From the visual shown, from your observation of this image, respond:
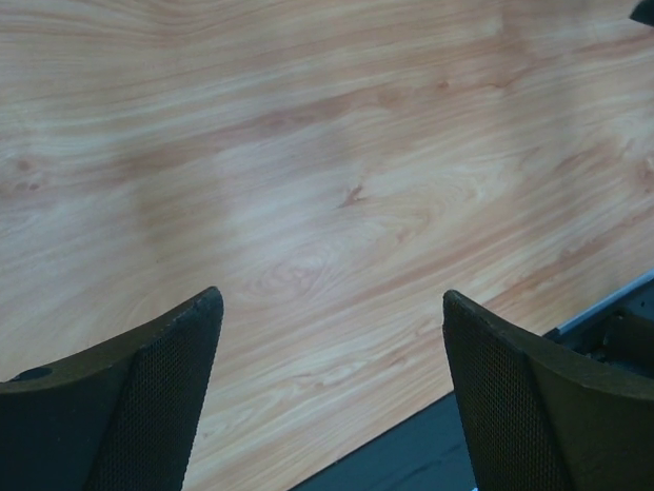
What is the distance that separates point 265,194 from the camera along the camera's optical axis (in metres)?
0.27

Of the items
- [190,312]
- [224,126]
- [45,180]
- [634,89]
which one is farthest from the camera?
[634,89]

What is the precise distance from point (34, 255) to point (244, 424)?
6.84 inches

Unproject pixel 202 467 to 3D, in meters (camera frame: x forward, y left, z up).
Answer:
(0.288, 0.087, -0.156)

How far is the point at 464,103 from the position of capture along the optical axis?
32.0 cm

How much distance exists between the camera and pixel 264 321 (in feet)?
0.94

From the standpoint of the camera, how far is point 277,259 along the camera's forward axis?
0.925 feet

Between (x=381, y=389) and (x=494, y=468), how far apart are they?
9.77 inches

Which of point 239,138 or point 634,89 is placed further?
point 634,89

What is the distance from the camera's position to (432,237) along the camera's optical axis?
33.2 cm

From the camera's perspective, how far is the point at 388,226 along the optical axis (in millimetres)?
312

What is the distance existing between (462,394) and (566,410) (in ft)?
0.19

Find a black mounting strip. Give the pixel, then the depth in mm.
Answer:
[433,454], 373 mm

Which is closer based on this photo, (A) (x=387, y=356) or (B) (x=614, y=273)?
(A) (x=387, y=356)

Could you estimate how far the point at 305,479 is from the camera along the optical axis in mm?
325

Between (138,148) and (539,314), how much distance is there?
0.38 metres

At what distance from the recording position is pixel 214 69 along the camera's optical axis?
0.798 feet

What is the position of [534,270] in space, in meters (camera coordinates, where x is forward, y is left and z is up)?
(0.389, -0.199, -0.024)
